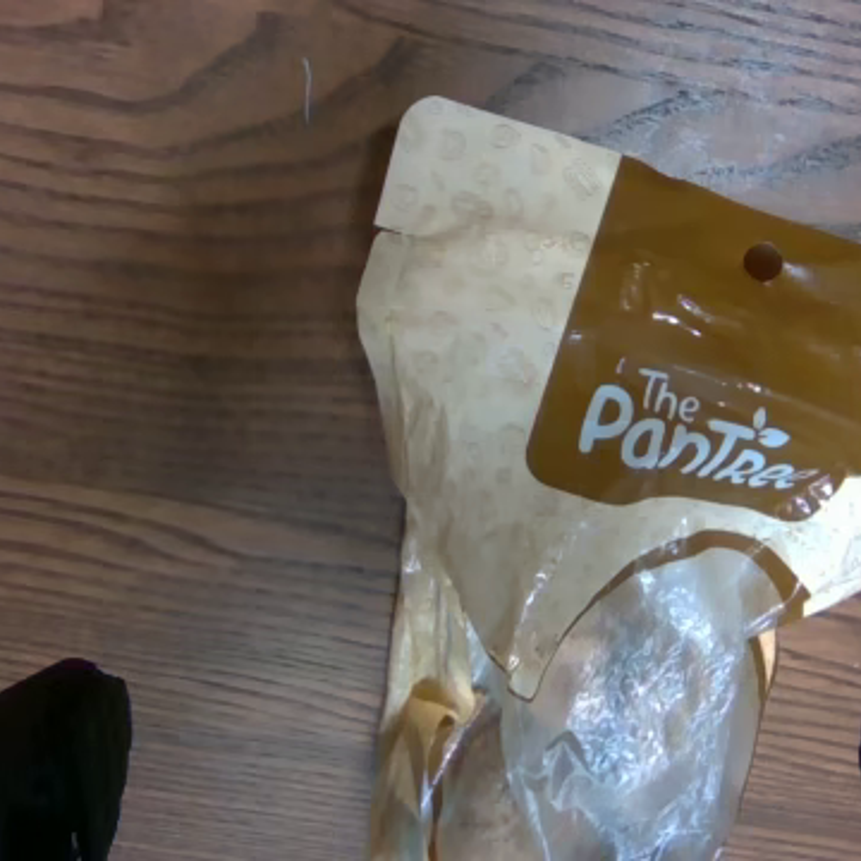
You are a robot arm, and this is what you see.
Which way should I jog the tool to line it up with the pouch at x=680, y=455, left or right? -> right
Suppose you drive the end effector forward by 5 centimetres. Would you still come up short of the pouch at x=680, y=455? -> yes
